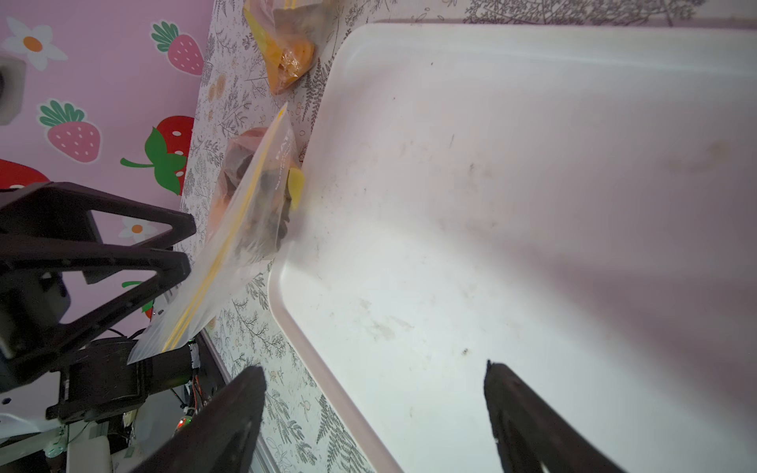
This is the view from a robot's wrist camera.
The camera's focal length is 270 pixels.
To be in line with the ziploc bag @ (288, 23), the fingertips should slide 0.082 metres to the left.
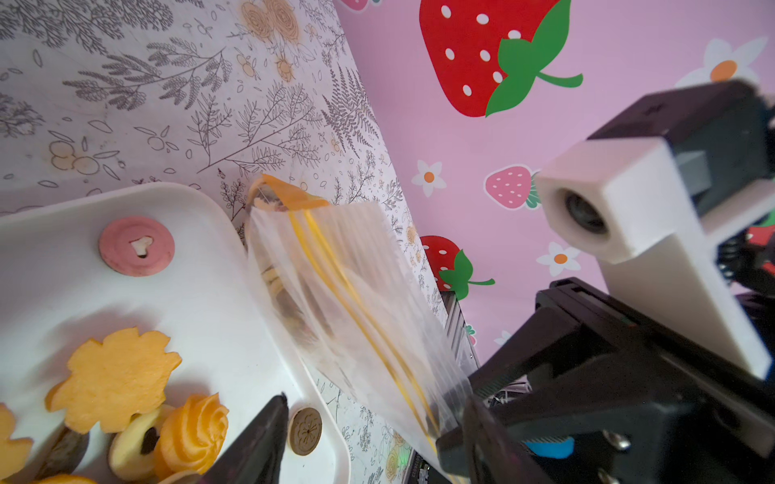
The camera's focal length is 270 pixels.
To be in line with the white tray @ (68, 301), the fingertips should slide 0.141 metres to the left.
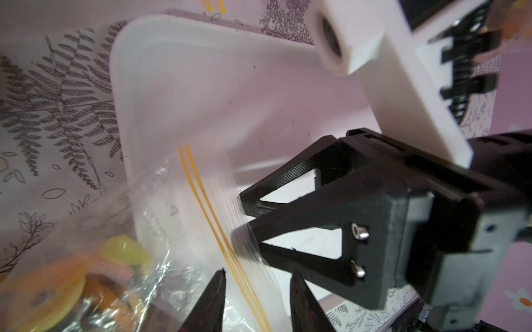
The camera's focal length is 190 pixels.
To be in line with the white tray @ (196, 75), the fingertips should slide 0.045 metres to the left.
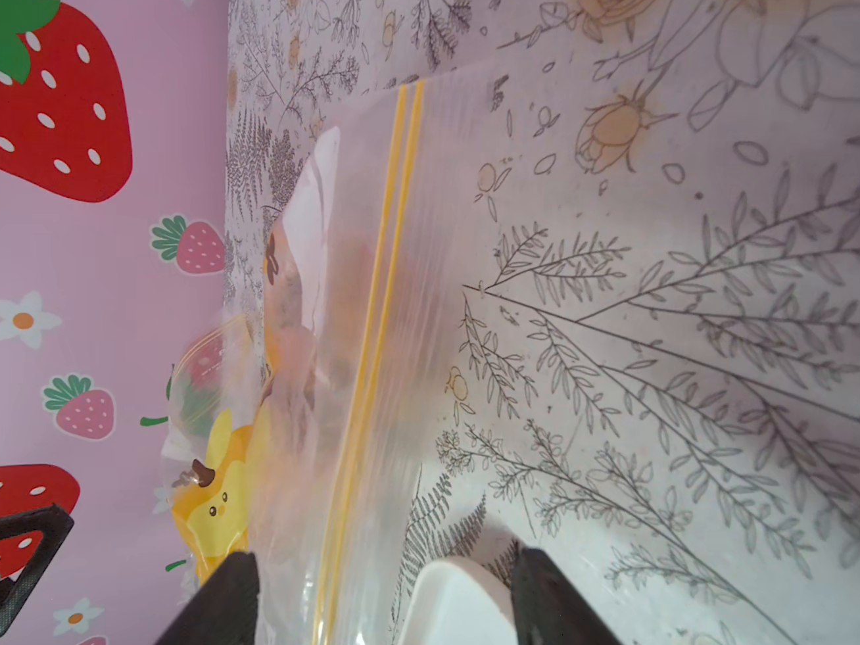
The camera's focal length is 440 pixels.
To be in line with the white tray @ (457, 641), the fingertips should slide 0.031 metres to the right.
